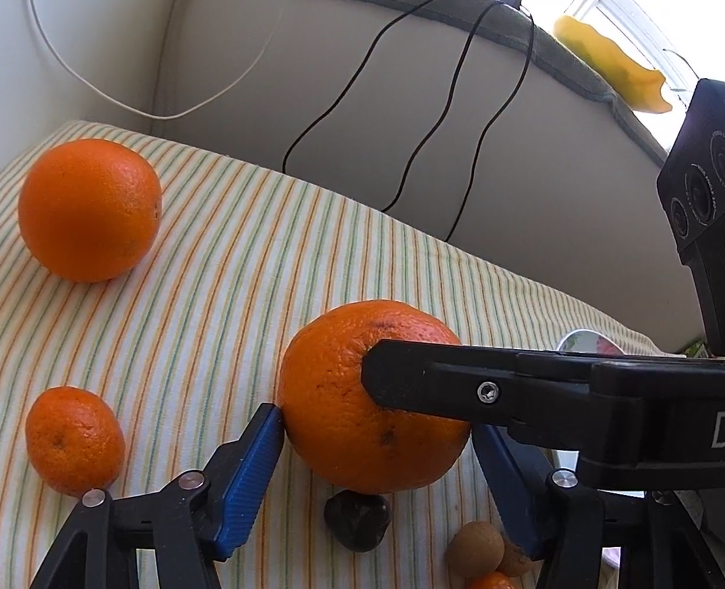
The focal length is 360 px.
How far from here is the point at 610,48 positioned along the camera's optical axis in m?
0.266

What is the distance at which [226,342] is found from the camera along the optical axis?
15.6cm

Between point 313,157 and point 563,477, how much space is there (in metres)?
0.388

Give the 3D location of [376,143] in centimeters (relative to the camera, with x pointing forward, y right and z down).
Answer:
(36.8, 1.4, -16.5)

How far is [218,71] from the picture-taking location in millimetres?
312

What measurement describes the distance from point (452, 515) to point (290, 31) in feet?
1.344

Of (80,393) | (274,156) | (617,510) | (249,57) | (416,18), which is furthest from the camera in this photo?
(274,156)

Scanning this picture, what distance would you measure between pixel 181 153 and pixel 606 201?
50.5 cm

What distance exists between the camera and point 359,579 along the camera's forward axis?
0.368ft

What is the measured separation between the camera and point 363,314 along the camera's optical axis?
0.370 feet

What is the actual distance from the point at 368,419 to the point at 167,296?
11.9cm

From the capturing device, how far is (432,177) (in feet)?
1.334

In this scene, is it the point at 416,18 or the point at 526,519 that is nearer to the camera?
the point at 526,519

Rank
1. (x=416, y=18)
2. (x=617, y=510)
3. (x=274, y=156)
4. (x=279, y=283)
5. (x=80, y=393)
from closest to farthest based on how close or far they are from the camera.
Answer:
(x=617, y=510)
(x=80, y=393)
(x=279, y=283)
(x=416, y=18)
(x=274, y=156)

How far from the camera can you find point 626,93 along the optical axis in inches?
11.70

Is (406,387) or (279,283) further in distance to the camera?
(279,283)

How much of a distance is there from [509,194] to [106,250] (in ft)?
1.435

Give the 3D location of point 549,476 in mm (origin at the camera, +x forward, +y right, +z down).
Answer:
(66, 42, 41)

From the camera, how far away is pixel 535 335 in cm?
25.7

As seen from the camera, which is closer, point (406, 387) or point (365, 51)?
point (406, 387)

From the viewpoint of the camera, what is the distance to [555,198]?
16.42 inches

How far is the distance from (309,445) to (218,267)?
11.4 cm

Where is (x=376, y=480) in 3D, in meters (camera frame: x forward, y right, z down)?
(0.096, 0.004, 0.055)
